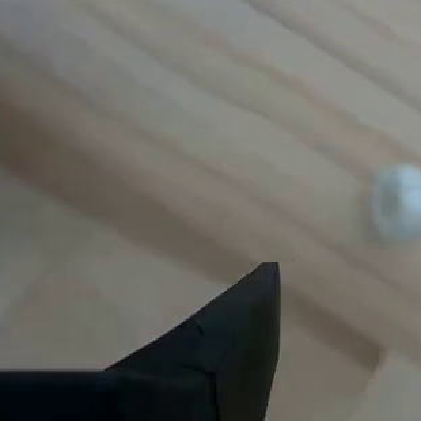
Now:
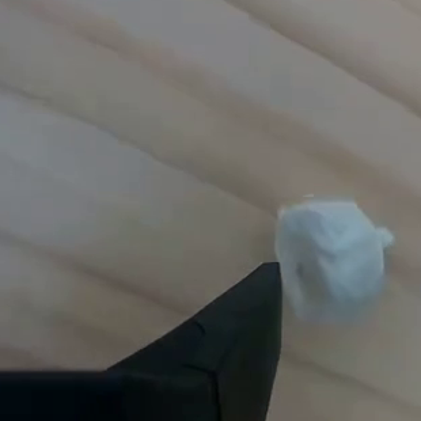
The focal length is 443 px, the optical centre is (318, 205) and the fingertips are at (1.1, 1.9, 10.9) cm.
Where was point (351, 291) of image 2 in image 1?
[410, 228]
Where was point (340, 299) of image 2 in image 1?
[405, 231]
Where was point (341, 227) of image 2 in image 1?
[411, 186]
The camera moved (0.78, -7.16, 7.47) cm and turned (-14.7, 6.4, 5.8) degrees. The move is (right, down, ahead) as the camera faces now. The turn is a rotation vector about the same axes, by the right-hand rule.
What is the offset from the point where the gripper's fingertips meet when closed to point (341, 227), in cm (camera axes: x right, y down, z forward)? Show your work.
Match in image 1: (411, 186)
Lens distortion: small
Without the rotation = (411, 186) rotated by (14.7, -6.4, -5.8) degrees = (355, 62)
Disparity in y = 62 − 227 = -165 px
Pixels from centre = 62 − 205 = -143 px
Depth = (focal length × move down − pixels from centre × move ahead) / disparity = (443 × (-7.16) − (-143) × 7.47) / (-165) = (-3171.88 − (-1068.21)) / (-165) = -2103.67 / (-165) = 12.7 cm
Right of the camera = (x − centre x) × depth / focal length = (341 − 318) × 12.7 / 443 = 0.7 cm
Down from the camera = (y − centre y) × depth / focal length = (227 − 205) × 12.7 / 443 = 0.6 cm
From the fingertips = (right, down, depth) − fingertips = (0.7, 0.6, 12.7) − (1.1, 1.9, 10.9) = (-0.4, -1.3, 1.8) cm
Would closing now pinch that exact spot? no
